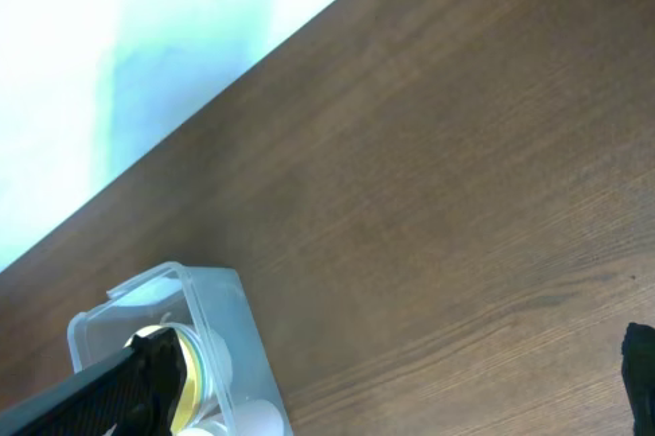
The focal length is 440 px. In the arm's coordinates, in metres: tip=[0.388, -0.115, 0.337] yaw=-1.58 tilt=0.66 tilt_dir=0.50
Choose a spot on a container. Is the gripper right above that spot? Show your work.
Container: at (206, 312)
Going straight down, the gripper lands at: (521, 276)
Error right in the picture ≈ -0.303 m
Error up in the picture ≈ -0.041 m
Picture right, in the arm's axes = (cos(yaw), sin(yaw)) = (cos(-1.58), sin(-1.58)) = (-0.009, -1.000)
Picture up, in the arm's axes = (-sin(yaw), cos(yaw)) = (1.000, -0.009)
Move = error right × picture right + error up × picture up = -0.303 × (-0.009, -1.000) + (-0.041) × (1.000, -0.009) = (-0.038, 0.303) m
Goal = tip + move = (0.388, -0.115) + (-0.038, 0.303) = (0.350, 0.188) m
Distance to move = √((-0.038)² + 0.303²) = 0.305 m
Lined up (within 0.02 m)? 0.305 ≥ 0.02, so no
